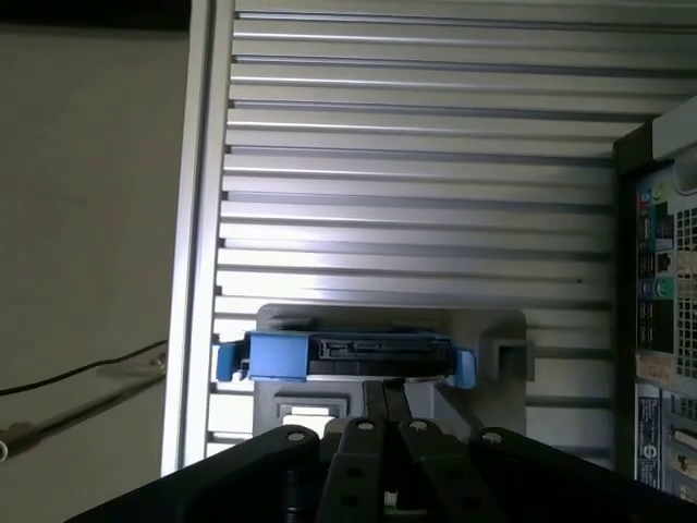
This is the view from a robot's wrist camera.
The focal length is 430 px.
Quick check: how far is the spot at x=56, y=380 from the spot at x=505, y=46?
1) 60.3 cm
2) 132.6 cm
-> 2)
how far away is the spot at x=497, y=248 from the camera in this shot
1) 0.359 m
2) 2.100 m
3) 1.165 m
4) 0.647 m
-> 1)
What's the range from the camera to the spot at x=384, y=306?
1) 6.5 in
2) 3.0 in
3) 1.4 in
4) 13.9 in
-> 4)
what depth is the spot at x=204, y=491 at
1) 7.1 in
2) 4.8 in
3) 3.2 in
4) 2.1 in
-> 3)
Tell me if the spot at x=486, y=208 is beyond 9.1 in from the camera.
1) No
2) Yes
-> 2)
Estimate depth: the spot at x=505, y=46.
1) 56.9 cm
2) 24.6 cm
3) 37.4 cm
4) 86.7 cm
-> 3)
